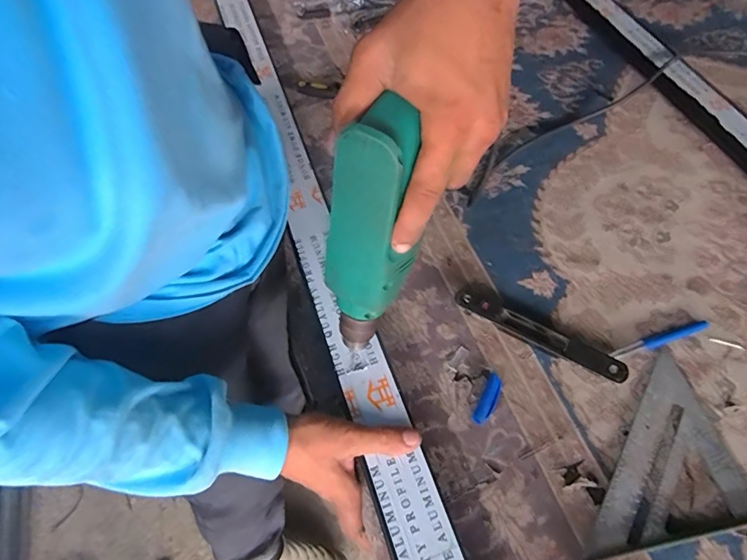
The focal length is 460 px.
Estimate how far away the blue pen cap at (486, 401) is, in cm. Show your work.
Opposite edges: (496, 374), (477, 424)
Physical span ≈ 5.5 cm
Apparent span = sqrt((496 - 477)^2 + (424 - 374)^2) = 53 px
Distance from the camera = focal length * physical span / apparent span = 460 * 5.5 / 53 = 47.7 cm
